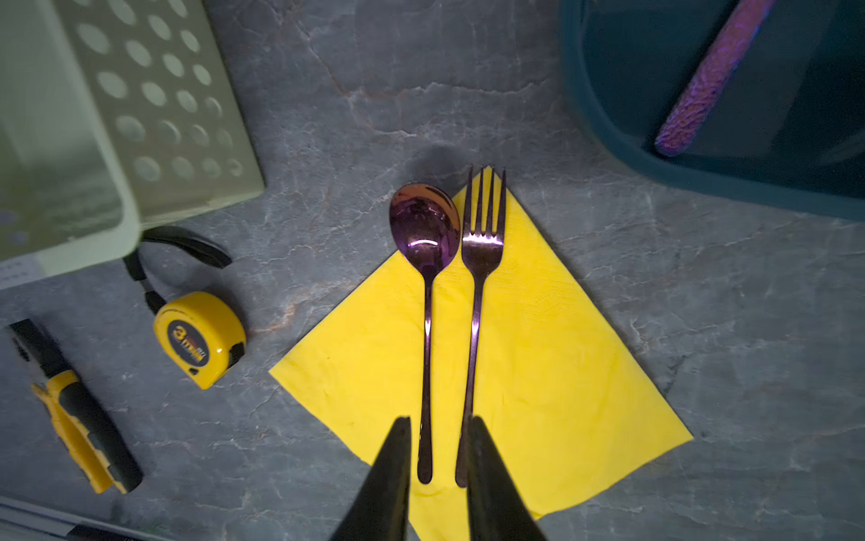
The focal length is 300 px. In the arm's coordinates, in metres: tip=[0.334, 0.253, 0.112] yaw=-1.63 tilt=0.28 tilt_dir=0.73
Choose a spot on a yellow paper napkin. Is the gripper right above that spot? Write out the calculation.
Yellow paper napkin: at (561, 365)
Going straight down, the gripper lands at: (465, 303)
Gap right in the picture ≈ 0.058 m
Gap up in the picture ≈ -0.035 m
Picture right, in the arm's axes = (cos(yaw), sin(yaw)) = (cos(-1.63), sin(-1.63)) = (-0.059, -0.998)
Picture up, in the arm's axes = (-sin(yaw), cos(yaw)) = (0.998, -0.059)
Move = gap right × picture right + gap up × picture up = 0.058 × (-0.059, -0.998) + (-0.035) × (0.998, -0.059) = (-0.038, -0.056) m
New position = tip + move = (0.334, 0.253) + (-0.038, -0.056) = (0.296, 0.197) m
Length of the move = √((-0.038)² + (-0.056)²) = 0.068 m
Lined up (within 0.02 m)? 0.068 ≥ 0.02, so no
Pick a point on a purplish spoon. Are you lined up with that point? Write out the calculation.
Purplish spoon: at (424, 225)
Going straight down, the gripper lands at: (465, 303)
Gap right in the picture ≈ -0.021 m
Gap up in the picture ≈ 0.048 m
Picture right, in the arm's axes = (cos(yaw), sin(yaw)) = (cos(-1.63), sin(-1.63)) = (-0.059, -0.998)
Picture up, in the arm's axes = (-sin(yaw), cos(yaw)) = (0.998, -0.059)
Move = gap right × picture right + gap up × picture up = -0.021 × (-0.059, -0.998) + 0.048 × (0.998, -0.059) = (0.049, 0.018) m
New position = tip + move = (0.334, 0.253) + (0.049, 0.018) = (0.383, 0.271) m
Length of the move = √(0.049² + 0.018²) = 0.052 m
Lined up (within 0.02 m)? 0.052 ≥ 0.02, so no
